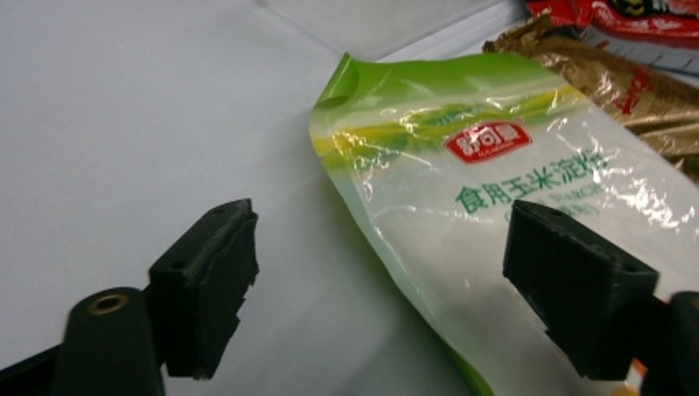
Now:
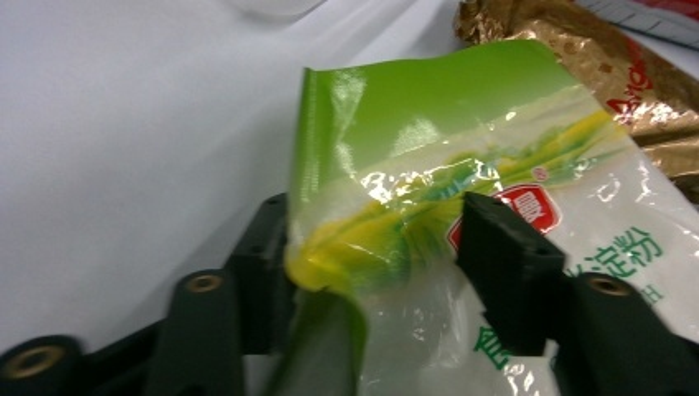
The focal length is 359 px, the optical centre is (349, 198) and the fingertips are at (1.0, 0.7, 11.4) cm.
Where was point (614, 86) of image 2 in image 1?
[618, 90]
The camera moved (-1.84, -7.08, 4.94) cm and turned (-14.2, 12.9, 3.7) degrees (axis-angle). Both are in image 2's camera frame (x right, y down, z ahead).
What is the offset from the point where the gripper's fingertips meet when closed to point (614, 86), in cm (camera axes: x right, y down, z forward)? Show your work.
Same point in image 1: (618, 90)
Lens distortion: small
Without the rotation = (618, 90) rotated by (14.2, -12.9, -3.7) degrees = (520, -10)
Disparity in y = -10 − 86 = -96 px
Pixels from centre = -10 − 198 = -208 px
Depth = (focal length × move down − pixels from centre × move ahead) / disparity = (359 × (-7.08) − (-208) × 4.94) / (-96) = (-2541.72 − (-1027.52)) / (-96) = -1514.2 / (-96) = 15.8 cm
Right of the camera = (x − centre x) × depth / focal length = (614 − 349) × 15.8 / 359 = 11.7 cm
Down from the camera = (y − centre y) × depth / focal length = (86 − 198) × 15.8 / 359 = -4.9 cm
From the fingertips = (right, down, depth) − fingertips = (11.7, -4.9, 15.8) − (1.0, 0.7, 11.4) = (10.7, -5.6, 4.4) cm
Would closing now pinch that exact spot? no
